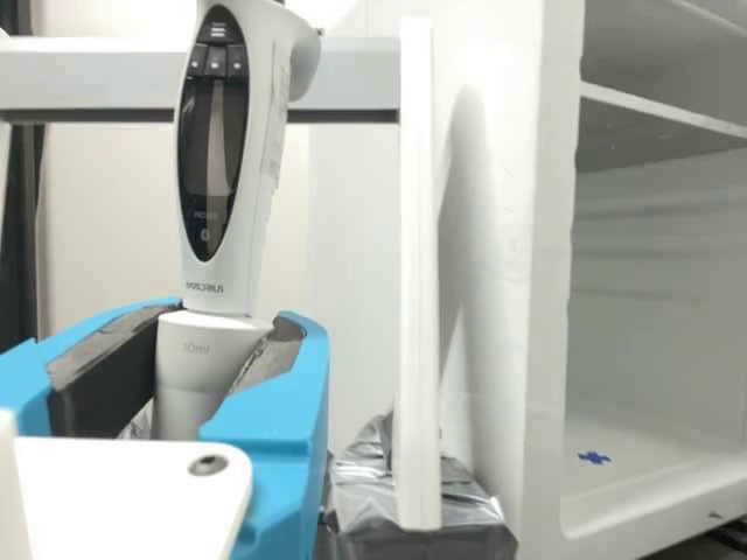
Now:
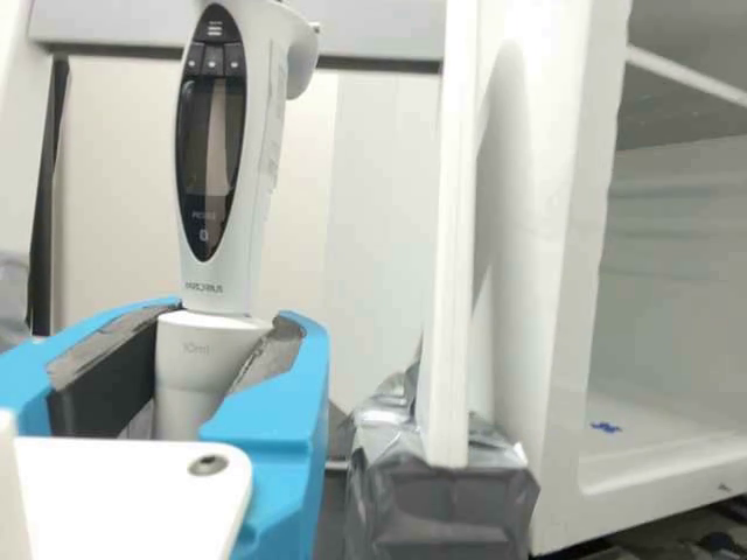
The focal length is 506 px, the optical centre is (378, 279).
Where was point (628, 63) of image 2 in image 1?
[584, 98]
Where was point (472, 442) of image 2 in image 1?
[447, 497]
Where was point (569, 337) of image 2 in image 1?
[541, 380]
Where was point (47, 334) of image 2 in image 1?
hidden
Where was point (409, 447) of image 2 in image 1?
[381, 511]
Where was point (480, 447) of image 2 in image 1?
[455, 502]
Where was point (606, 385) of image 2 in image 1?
[595, 408]
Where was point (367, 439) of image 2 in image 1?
[340, 500]
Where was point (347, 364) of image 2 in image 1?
[331, 402]
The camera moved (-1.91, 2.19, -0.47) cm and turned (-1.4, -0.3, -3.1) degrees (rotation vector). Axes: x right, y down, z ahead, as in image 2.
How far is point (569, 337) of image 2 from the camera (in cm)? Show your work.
In image 1: (541, 380)
Lens distortion: small
Corrected for the turn = (541, 380) rotated by (1.4, 0.3, 3.1) degrees = (538, 376)
Shift in y = 376 - 337 = 39 px
Pixels from centre = 376 - 279 = 97 px
Depth = (focal length · move down - pixels from centre · move ahead) / shift = (506 · 2.19 - 97 · (-0.47)) / 39 = (1108.14 - (-45.59)) / 39 = 1153.73 / 39 = 29.6 cm
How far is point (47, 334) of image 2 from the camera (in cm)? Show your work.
In image 1: hidden, so can't triangulate
Depth ≈ 108.7 cm
